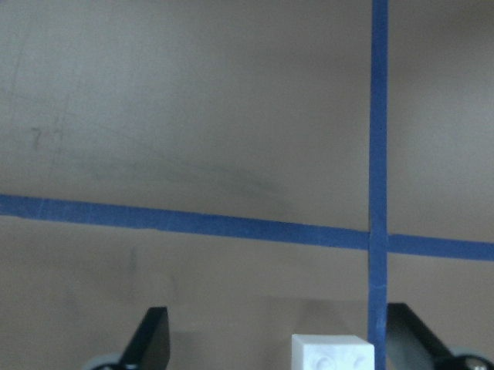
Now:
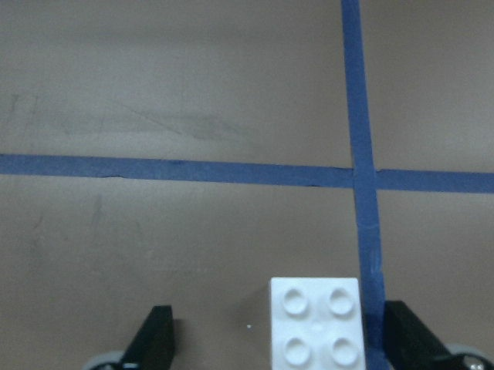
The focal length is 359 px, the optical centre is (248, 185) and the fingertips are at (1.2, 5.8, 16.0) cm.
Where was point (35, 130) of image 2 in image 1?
[63, 172]
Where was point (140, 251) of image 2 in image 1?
[175, 305]
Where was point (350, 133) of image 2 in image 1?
[370, 197]
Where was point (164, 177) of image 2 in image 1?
[197, 231]
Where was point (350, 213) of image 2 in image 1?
[363, 274]
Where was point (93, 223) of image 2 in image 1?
[129, 275]
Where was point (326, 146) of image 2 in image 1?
[348, 209]
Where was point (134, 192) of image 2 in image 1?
[169, 245]
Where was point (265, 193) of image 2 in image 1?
[290, 251]
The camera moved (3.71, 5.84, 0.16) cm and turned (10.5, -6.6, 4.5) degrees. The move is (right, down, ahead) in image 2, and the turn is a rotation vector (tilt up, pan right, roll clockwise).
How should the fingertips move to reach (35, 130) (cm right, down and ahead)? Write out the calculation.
In image 1: (63, 172)
Lens distortion: small
Without the rotation = (63, 172) rotated by (-10.5, 6.6, -4.5) degrees = (113, 250)
Disparity in y = 250 - 130 = 120 px
Pixels from centre = 250 - 185 = 65 px
Depth = (focal length · move down - pixels from centre · move ahead) / disparity = (359 · 5.84 - 65 · 0.16) / 120 = (2096.56 - 10.4) / 120 = 2086.16 / 120 = 17.4 cm
Right of the camera = (x - centre x) · depth / focal length = (35 - 248) · 17.4 / 359 = -10.3 cm
Down from the camera = (y - centre y) · depth / focal length = (130 - 185) · 17.4 / 359 = -2.7 cm
From the fingertips = (right, down, depth) - fingertips = (-10.3, -2.7, 17.4) - (1.2, 5.8, 16.0) = (-11.5, -8.5, 1.4) cm
Would closing now pinch that exact spot? no
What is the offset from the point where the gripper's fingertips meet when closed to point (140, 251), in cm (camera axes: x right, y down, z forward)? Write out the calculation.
In image 1: (175, 305)
Lens distortion: small
Without the rotation = (175, 305) rotated by (-10.5, 6.6, -4.5) degrees = (226, 385)
Disparity in y = 385 - 251 = 134 px
Pixels from centre = 385 - 185 = 200 px
Depth = (focal length · move down - pixels from centre · move ahead) / disparity = (359 · 5.84 - 200 · 0.16) / 134 = (2096.56 - 32) / 134 = 2064.56 / 134 = 15.4 cm
Right of the camera = (x - centre x) · depth / focal length = (140 - 248) · 15.4 / 359 = -4.6 cm
Down from the camera = (y - centre y) · depth / focal length = (251 - 185) · 15.4 / 359 = 2.8 cm
From the fingertips = (right, down, depth) - fingertips = (-4.6, 2.8, 15.4) - (1.2, 5.8, 16.0) = (-5.8, -3.0, -0.6) cm
Would closing now pinch that exact spot? no
